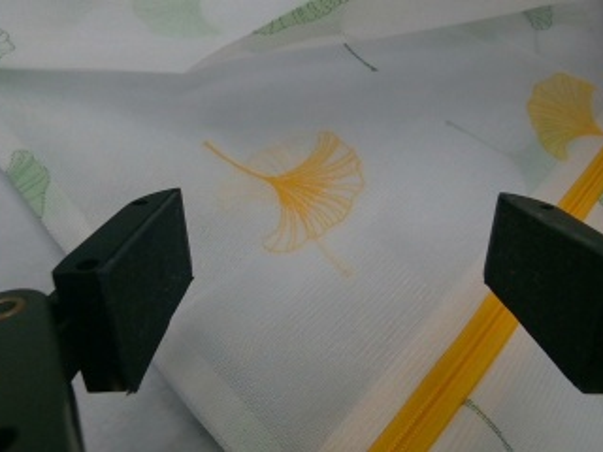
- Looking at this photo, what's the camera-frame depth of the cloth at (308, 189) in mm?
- Approximately 149 mm.
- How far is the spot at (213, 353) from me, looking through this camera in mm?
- Approximately 118 mm.
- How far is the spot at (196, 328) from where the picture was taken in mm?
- Approximately 121 mm.
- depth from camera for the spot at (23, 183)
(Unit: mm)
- Approximately 142 mm.
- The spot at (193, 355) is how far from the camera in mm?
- Approximately 117 mm.
